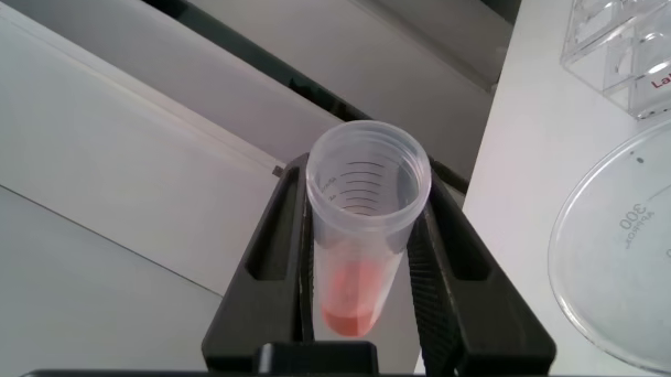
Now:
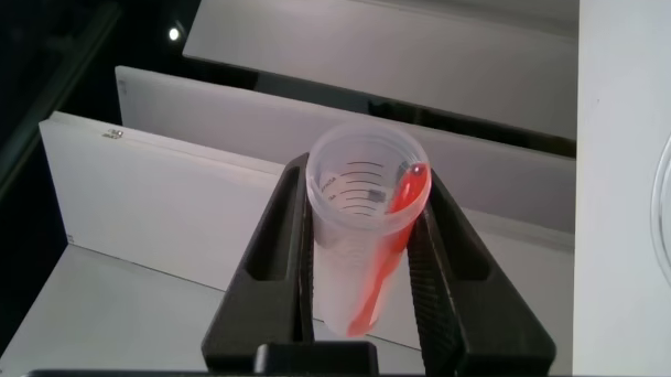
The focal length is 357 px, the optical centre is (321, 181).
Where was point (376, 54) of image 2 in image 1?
[316, 35]
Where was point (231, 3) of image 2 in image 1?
out of view
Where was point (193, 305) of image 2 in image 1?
[43, 237]
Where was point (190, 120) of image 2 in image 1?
[96, 28]
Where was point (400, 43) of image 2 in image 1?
[342, 34]
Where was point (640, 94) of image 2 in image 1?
[534, 149]
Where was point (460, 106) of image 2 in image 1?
[376, 112]
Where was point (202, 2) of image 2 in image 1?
out of view
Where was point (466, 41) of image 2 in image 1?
[399, 55]
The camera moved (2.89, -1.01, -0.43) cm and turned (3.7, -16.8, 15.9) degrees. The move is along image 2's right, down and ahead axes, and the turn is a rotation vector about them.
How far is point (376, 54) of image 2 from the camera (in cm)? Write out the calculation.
Match in image 1: (316, 35)
Lens distortion: small
With the camera's turn undone = (316, 35) rotated by (-3.7, 16.8, -15.9) degrees = (383, 51)
Disparity in x = 383 - 376 = 7 px, too small to triangulate
Depth by eye: about 144.3 cm
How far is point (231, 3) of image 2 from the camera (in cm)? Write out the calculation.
Match in image 1: out of view, so can't triangulate
Depth by eye: about 149.7 cm
